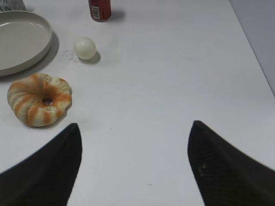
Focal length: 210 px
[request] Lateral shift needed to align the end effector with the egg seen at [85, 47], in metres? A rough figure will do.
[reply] 0.10 m left.
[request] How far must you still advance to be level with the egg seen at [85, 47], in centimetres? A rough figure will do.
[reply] 35 cm.
